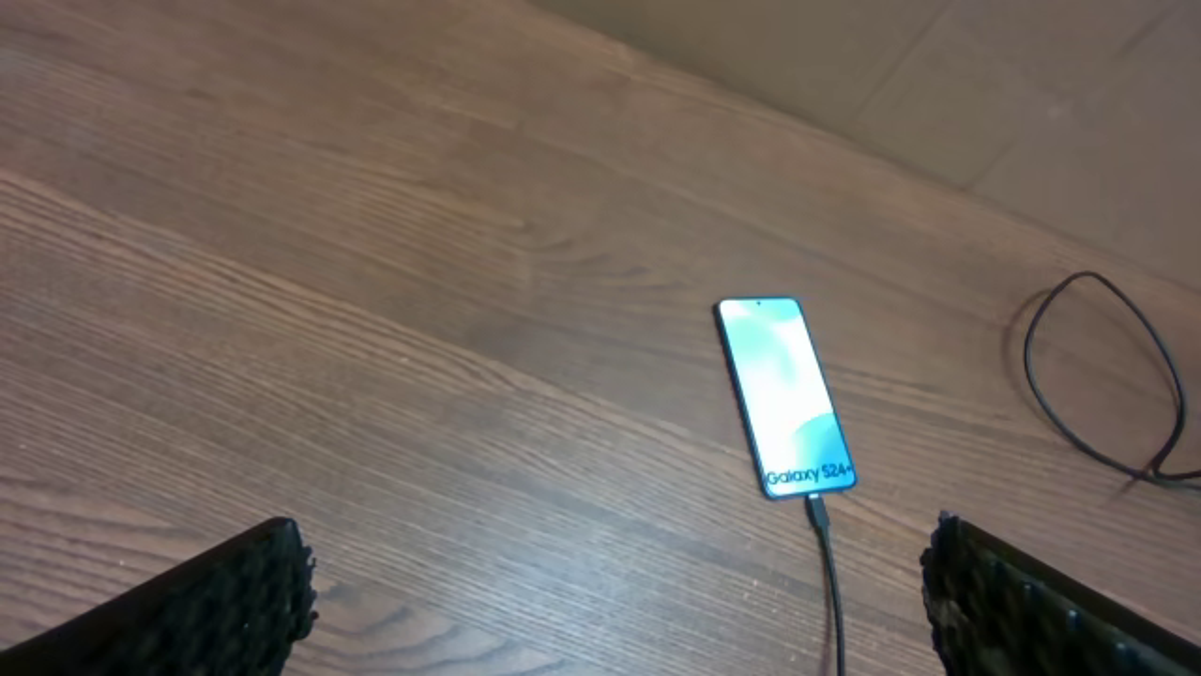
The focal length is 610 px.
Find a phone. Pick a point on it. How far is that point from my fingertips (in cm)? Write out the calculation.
Where the fingertips would meet: pixel (595, 555), depth ≈ 9.5 cm
Phone: pixel (794, 429), depth ≈ 44.7 cm
Ahead = object depth - fingertip depth = 44.7 - 9.5 = 35.2 cm
Right of the fingertips ≈ 14.2 cm
Down from the fingertips ≈ 3.2 cm
Total distance = sqrt(ahead^2 + right^2 + down^2) = sqrt(35.2^2 + 14.2^2 + 3.2^2) = 38.1 cm
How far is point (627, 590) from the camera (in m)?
0.376
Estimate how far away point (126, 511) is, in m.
0.330
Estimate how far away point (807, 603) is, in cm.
40.0
